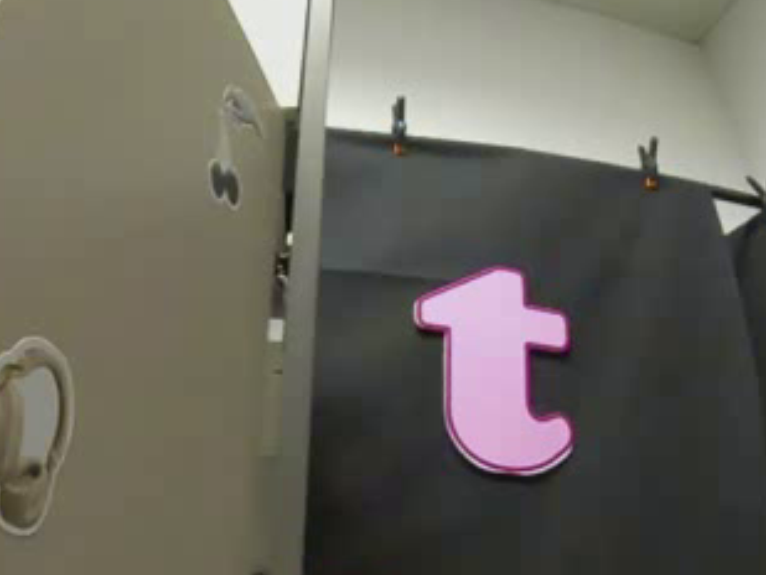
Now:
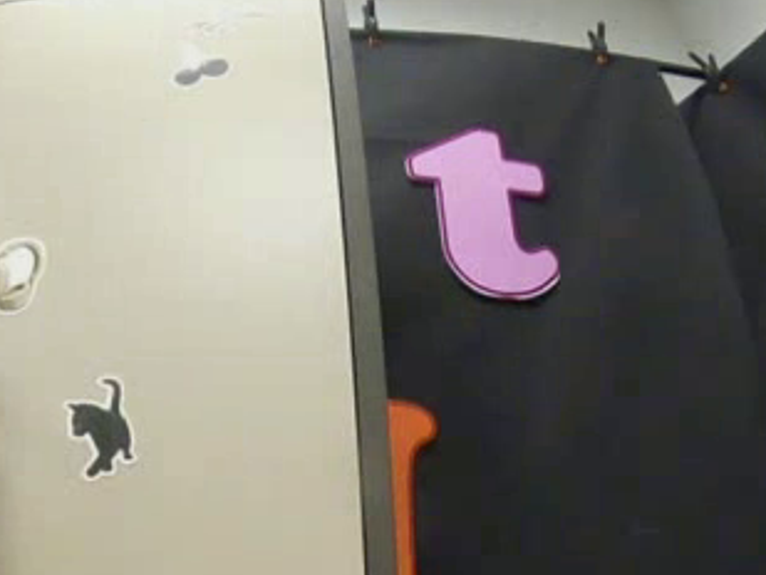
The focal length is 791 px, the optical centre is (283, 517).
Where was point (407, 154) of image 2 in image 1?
[418, 296]
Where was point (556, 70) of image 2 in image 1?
[597, 194]
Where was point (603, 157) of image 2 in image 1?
[637, 305]
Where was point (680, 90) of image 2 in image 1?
[731, 221]
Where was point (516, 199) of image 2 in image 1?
[534, 355]
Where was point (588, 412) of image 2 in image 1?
out of view
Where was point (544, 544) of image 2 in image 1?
out of view
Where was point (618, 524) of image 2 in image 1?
out of view
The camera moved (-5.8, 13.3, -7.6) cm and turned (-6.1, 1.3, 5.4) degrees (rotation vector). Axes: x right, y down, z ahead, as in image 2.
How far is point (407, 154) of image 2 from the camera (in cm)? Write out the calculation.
Match in image 1: (418, 296)
Lens distortion: too large to triangulate
Depth ≈ 89.3 cm
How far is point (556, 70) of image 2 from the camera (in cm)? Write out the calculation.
Match in image 1: (597, 194)
Lens distortion: too large to triangulate
Depth ≈ 92.7 cm
